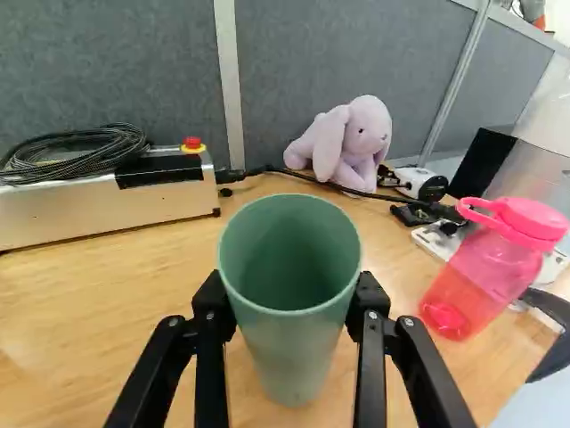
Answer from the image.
<question>Give me the depth of the metal box at x=98, y=209. Report lengths in millimetres.</question>
<answer>317 millimeters</answer>
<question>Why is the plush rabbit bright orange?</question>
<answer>The plush rabbit is actually a pale lilac, not orange.</answer>
<question>The green cup at x=295, y=352 to the red button at x=191, y=144, how far? Report lengths in millimetres.</question>
<answer>395 millimeters</answer>
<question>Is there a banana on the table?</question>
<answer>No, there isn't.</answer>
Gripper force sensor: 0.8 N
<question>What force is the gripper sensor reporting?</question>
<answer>0.8 N</answer>
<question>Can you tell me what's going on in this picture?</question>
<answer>A gripper's two black fingers are around a green cup above a wooden table, with a pink bottle, a stuffed rabbit and a metal box with a coiled cable nearby.</answer>
